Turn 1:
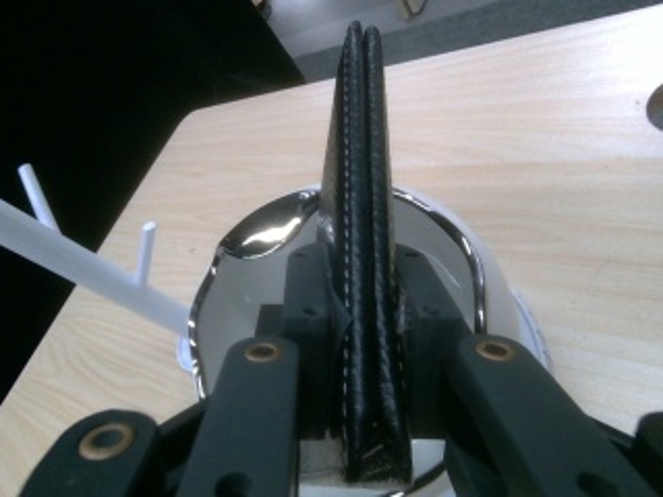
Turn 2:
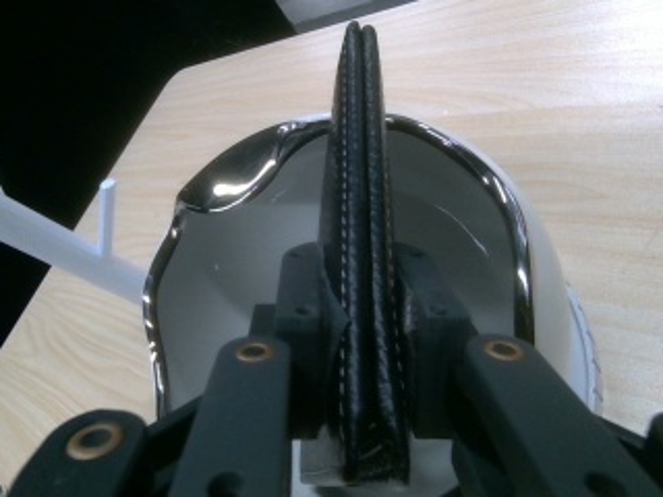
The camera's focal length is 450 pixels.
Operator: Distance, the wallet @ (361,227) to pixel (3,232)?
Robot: 203 millimeters
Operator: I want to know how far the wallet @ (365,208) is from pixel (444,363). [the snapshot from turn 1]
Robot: 35 millimeters
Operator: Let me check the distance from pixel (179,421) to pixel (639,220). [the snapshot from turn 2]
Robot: 194 millimeters
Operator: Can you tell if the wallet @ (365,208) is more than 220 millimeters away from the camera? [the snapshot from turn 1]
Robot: No
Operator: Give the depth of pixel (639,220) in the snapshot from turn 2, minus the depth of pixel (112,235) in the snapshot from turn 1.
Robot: -349 millimeters
